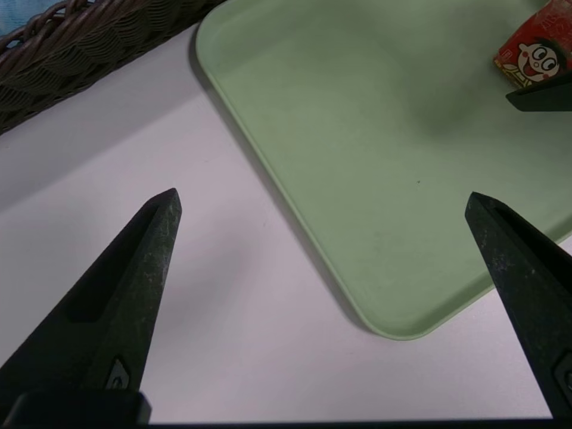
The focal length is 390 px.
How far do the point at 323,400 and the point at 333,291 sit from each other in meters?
0.072

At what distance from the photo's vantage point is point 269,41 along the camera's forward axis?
28.4 cm

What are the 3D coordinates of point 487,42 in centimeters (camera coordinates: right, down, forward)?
(15.2, -13.0, 28.5)

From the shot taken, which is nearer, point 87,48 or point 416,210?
point 87,48

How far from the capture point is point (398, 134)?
0.903 ft

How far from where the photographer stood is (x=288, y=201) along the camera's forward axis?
26.3 cm

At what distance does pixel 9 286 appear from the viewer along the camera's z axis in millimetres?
264

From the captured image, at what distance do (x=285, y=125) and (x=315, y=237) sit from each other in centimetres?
8.3

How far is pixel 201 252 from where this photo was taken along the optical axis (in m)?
0.267

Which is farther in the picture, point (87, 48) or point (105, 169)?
point (105, 169)

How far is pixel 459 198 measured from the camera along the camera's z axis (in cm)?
27.0

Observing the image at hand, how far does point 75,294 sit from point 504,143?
0.950 feet

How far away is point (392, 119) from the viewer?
277 millimetres

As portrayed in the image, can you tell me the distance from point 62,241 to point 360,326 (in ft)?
0.701

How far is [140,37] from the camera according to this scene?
254mm

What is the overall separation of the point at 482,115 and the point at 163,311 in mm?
267

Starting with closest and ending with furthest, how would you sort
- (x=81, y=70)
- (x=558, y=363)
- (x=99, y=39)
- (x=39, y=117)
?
1. (x=558, y=363)
2. (x=99, y=39)
3. (x=81, y=70)
4. (x=39, y=117)

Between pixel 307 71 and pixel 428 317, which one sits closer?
pixel 428 317

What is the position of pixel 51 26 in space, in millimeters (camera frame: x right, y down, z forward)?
(-108, -87, 179)

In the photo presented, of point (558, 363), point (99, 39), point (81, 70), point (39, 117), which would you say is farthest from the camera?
point (39, 117)

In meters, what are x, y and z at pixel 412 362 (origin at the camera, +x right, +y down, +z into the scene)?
(0.086, 0.101, 0.257)

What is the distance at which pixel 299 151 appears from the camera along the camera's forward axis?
0.897 ft

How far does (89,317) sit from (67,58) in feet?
0.666
